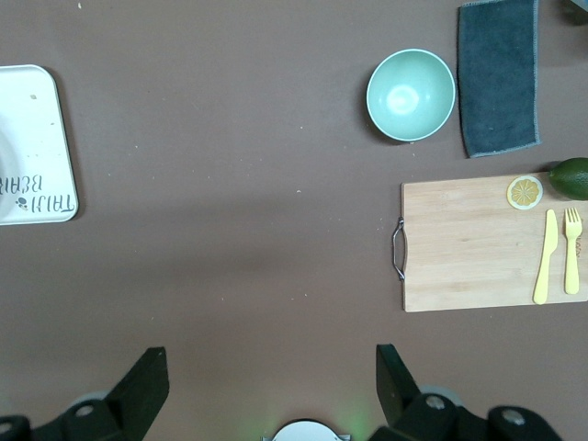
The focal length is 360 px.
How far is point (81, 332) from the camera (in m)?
0.695
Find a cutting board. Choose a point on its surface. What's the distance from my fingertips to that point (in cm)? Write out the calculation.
Where the fingertips would meet: at (272, 351), depth: about 16.4 cm
Cutting board: at (474, 247), depth: about 62.2 cm
Ahead = object depth - fingertip depth = 62.2 - 16.4 = 45.8 cm
Right of the fingertips: about 32.4 cm
Down from the fingertips: about -1.5 cm
Distance = sqrt(ahead^2 + right^2 + down^2) = sqrt(45.8^2 + 32.4^2 + (-1.5)^2) = 56.1 cm
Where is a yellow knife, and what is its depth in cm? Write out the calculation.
Pixel: (549, 243)
Opposite edges: (539, 304), (554, 212)
Size in pixels = sqrt((554 - 539)^2 + (304 - 212)^2) = 93 px
Actual size: about 16.7 cm
Depth = focal length * actual size / size in pixels = 360 * 16.7 / 93 = 64.6 cm
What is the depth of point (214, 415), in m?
0.723
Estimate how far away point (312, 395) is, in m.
0.704
